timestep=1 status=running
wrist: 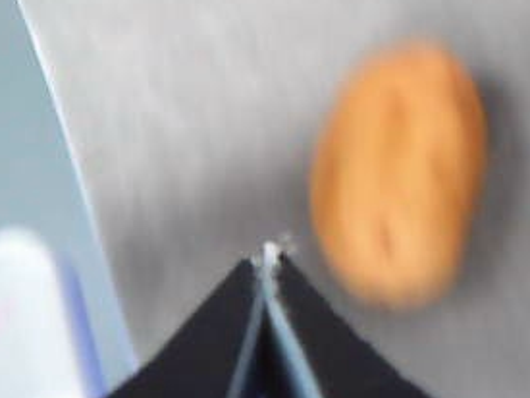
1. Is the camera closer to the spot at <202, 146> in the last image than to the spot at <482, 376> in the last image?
No.
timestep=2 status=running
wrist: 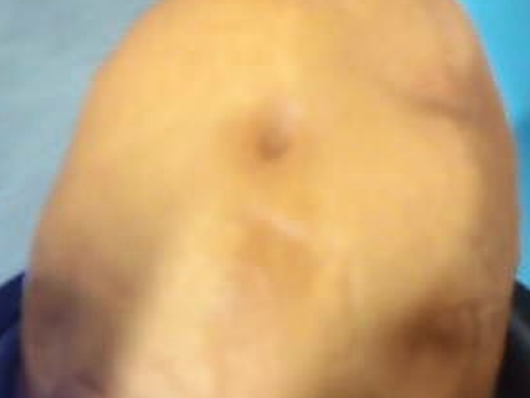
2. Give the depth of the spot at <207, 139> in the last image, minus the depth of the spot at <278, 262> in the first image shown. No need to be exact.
-4 cm.
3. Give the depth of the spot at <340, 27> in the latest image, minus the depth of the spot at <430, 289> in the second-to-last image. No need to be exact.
-22 cm.
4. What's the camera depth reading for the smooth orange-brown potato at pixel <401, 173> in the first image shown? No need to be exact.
30 cm.
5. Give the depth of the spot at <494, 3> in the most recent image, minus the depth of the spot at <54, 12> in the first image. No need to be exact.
-24 cm.
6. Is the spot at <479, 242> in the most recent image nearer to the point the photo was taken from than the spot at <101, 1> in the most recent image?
Yes.
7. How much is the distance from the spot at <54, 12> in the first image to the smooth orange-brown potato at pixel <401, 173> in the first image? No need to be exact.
25 cm.
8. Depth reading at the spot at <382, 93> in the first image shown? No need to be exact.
31 cm.
